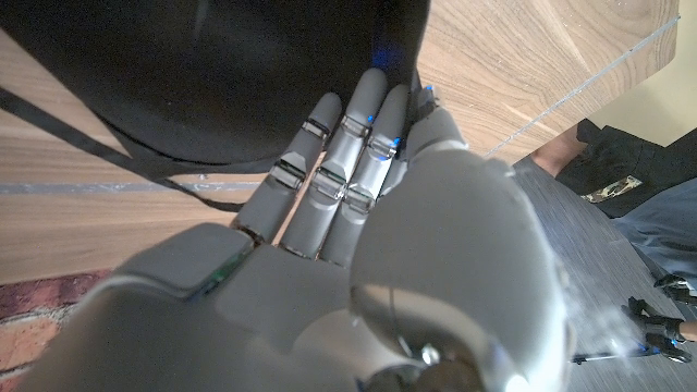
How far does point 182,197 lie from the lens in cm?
33.8

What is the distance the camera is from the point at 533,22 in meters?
0.29

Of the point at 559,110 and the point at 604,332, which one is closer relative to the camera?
the point at 559,110

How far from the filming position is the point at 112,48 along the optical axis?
161 mm

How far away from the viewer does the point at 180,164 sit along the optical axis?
0.27 m

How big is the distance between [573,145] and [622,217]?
0.30m

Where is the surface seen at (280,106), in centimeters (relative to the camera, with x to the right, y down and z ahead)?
(-7.1, -8.9, 23.7)

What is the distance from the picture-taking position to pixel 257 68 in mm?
202

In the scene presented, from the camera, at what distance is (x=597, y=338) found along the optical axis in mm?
1491

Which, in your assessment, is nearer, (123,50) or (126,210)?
(123,50)

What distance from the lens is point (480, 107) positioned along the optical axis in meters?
0.41

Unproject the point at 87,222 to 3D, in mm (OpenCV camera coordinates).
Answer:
(-346, 22, 316)

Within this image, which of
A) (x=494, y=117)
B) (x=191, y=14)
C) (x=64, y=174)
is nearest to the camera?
(x=191, y=14)

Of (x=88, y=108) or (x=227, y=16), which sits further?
(x=88, y=108)

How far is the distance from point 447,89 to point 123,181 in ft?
1.38

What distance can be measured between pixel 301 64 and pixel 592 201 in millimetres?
1246

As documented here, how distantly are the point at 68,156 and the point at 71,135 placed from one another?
0.03 m

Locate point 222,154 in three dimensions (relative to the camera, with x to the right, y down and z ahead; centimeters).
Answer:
(-14.2, -5.1, 26.4)

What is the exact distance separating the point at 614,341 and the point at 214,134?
7.354 feet

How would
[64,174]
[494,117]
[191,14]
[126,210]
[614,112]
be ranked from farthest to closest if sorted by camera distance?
[614,112], [494,117], [126,210], [64,174], [191,14]

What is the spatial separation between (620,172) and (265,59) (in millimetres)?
1249

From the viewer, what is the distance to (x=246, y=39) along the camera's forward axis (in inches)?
7.21

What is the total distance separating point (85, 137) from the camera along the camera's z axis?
21.8cm
